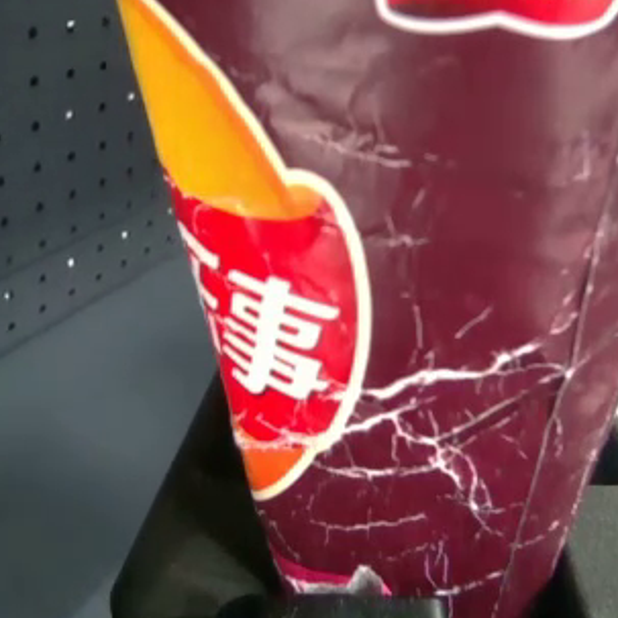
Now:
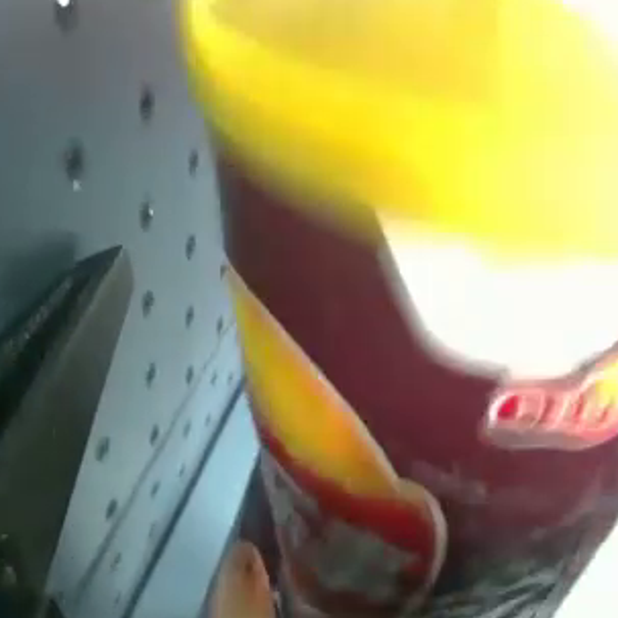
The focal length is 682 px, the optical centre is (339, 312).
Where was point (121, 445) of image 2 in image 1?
[6, 231]
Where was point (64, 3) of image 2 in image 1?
out of view
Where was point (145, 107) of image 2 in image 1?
[32, 85]
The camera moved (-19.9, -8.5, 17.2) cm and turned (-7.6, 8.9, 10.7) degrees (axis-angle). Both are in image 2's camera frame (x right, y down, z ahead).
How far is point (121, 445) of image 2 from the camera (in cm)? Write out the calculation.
In image 1: (6, 231)
Lens distortion: small
With the camera's turn undone = (6, 231) rotated by (7.6, -8.9, -10.7) degrees = (-165, 207)
Disparity in x = -165 - 121 = -286 px
Pixels from centre = -165 - 339 = -504 px
Depth = (focal length * move right - pixels from centre * move ahead) / disparity = (682 * (-19.9) - (-504) * 17.2) / (-286) = (-13571.8 - (-8668.8)) / (-286) = -4903 / (-286) = 17.1 cm
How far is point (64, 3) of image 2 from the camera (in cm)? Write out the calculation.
In image 1: out of view, so can't triangulate
Depth: about 10.2 cm
